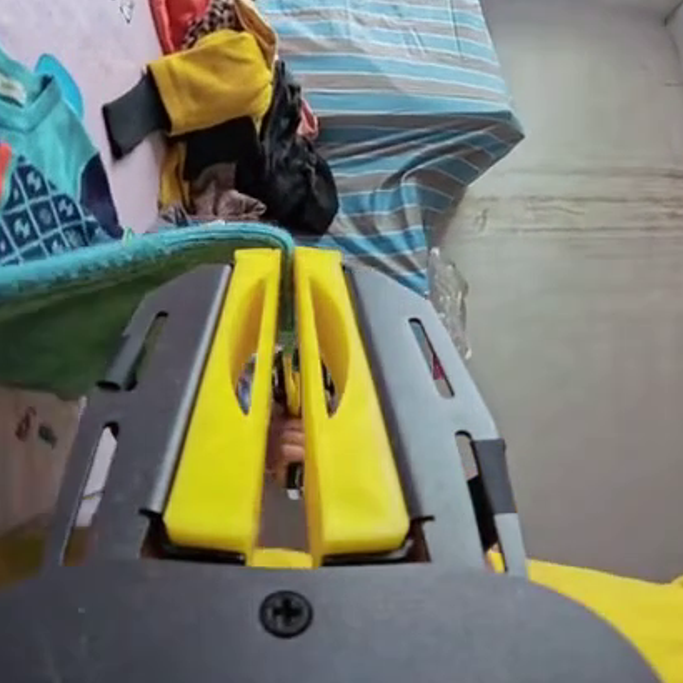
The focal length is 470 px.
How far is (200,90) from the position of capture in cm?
75.2

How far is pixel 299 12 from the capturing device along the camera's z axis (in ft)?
4.38

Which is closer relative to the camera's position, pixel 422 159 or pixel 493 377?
pixel 422 159

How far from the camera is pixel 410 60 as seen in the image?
1.34 m

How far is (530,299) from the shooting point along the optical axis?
2070 mm

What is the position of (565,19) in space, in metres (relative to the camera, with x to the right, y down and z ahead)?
(1.279, -1.638, 1.993)

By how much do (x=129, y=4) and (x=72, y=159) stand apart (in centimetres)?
42.6

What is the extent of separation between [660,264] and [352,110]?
1.74m

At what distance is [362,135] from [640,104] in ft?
5.69

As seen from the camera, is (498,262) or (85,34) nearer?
(85,34)

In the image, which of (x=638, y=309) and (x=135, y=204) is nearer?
(x=135, y=204)

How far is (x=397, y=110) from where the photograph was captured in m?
1.33

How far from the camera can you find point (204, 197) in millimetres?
967

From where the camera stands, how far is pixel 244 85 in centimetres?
80.1

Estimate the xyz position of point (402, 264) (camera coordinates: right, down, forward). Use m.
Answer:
(0.187, -0.230, 1.407)

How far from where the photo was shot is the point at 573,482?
2.09m

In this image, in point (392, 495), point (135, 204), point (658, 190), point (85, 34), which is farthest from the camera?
point (658, 190)

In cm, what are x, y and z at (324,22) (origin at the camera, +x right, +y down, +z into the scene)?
(-2.9, -105.5, 133.2)

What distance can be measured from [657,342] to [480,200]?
112.9 centimetres

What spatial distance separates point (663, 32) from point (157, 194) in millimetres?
2905

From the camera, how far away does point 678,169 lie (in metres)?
2.01

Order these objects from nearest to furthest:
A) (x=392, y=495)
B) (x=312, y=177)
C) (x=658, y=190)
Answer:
(x=392, y=495), (x=312, y=177), (x=658, y=190)

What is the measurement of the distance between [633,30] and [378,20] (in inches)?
69.42
